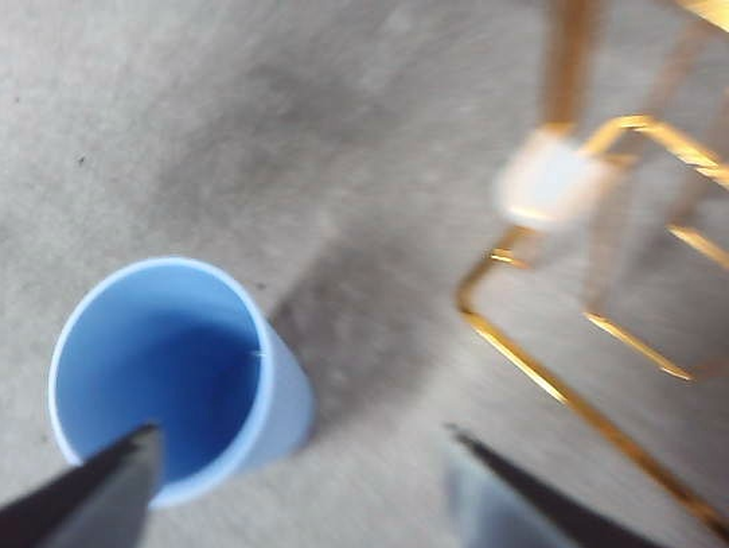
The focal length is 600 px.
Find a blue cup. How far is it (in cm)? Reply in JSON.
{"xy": [168, 346], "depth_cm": 26.6}
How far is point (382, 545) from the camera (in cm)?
27.4
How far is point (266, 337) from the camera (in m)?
0.202
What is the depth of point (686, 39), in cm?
29.5
